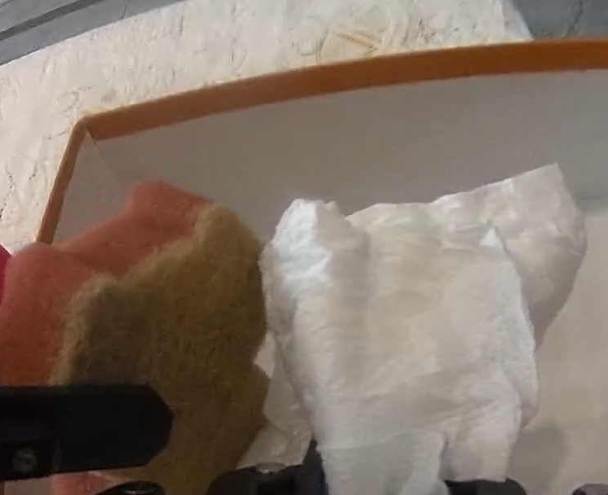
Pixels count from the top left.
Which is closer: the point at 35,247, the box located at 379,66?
the point at 35,247
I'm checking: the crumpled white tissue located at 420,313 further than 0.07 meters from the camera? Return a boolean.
true
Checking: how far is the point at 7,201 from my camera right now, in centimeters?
approximately 43.5 centimeters
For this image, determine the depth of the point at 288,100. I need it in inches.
approximately 10.2 inches
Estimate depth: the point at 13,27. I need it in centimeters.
approximately 152.1 centimeters
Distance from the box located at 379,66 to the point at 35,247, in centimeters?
approximately 16.0 centimeters
